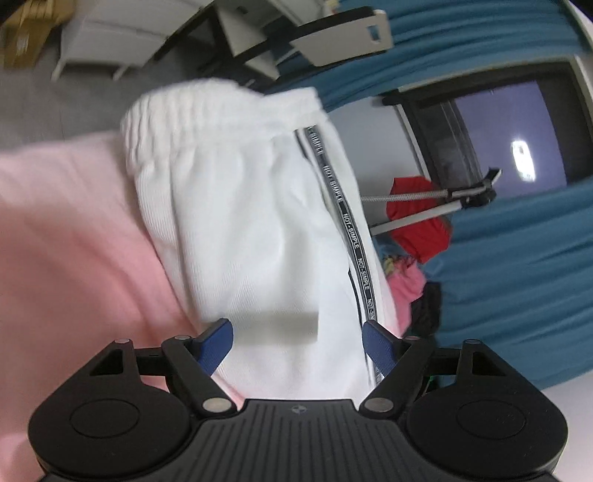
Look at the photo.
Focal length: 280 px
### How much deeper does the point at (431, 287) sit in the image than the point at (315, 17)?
Approx. 0.70 metres

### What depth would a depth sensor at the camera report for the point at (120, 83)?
Approx. 0.86 metres

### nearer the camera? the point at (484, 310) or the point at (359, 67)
The point at (359, 67)

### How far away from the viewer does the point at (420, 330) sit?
Approx. 1.45 metres

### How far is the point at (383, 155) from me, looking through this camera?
Approx. 1.61 metres

